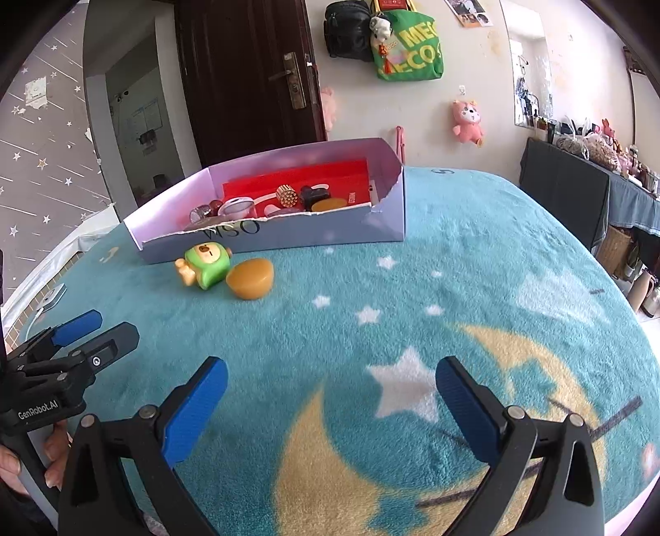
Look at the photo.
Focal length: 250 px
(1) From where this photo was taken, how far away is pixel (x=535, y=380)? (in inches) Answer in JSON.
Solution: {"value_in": 3.6}
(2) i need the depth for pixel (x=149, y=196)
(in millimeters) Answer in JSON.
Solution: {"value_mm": 3363}
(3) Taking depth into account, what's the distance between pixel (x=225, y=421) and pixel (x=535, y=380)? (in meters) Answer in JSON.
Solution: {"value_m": 0.161}
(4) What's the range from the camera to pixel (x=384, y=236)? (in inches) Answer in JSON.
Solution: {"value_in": 8.2}
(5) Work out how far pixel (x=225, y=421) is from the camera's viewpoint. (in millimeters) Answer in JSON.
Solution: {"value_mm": 106}
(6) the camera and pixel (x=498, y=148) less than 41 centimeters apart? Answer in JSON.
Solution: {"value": false}
